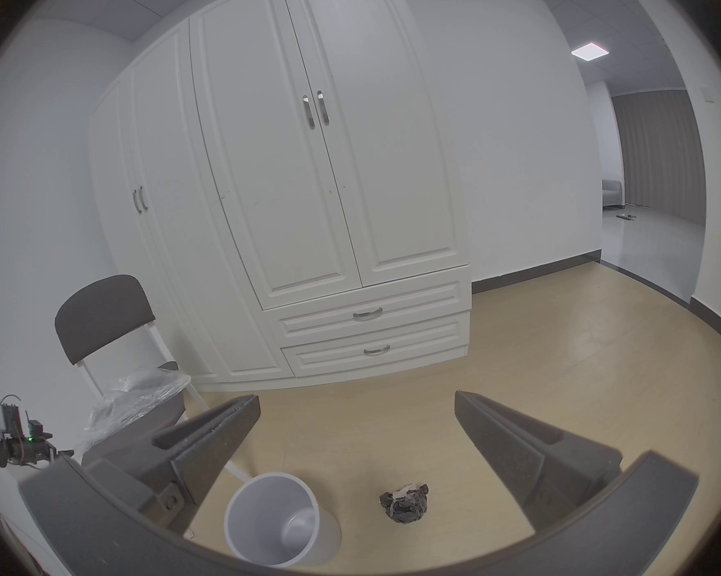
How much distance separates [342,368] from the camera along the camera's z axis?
899 millimetres

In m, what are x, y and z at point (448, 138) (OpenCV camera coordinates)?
(0.278, -0.469, 0.558)

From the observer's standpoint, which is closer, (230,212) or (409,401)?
(230,212)

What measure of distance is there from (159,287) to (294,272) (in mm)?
686

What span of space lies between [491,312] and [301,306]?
106.0 centimetres

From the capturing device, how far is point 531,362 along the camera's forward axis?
0.737 metres

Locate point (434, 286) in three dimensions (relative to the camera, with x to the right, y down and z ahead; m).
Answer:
(0.266, -0.007, 0.742)

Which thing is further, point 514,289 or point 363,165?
point 514,289

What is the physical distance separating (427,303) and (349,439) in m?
0.575

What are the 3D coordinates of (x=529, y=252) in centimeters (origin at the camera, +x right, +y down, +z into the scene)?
(118.4, -25.4, 125.2)

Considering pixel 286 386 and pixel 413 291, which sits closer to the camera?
pixel 413 291

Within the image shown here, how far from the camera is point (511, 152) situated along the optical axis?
3.323 feet

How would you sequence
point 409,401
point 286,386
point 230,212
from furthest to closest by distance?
point 286,386 > point 409,401 > point 230,212

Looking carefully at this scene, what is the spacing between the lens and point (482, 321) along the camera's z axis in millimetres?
1086

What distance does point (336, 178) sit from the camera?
2.006 feet

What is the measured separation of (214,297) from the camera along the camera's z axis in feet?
2.487

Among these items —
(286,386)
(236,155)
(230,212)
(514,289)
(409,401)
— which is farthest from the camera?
(514,289)

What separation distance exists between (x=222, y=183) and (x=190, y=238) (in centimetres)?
25.4

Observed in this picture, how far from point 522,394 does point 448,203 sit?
74.1cm

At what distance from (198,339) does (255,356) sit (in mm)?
306

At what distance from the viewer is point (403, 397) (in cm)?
78.5

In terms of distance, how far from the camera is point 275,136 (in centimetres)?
55.1

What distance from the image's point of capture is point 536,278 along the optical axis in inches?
52.22
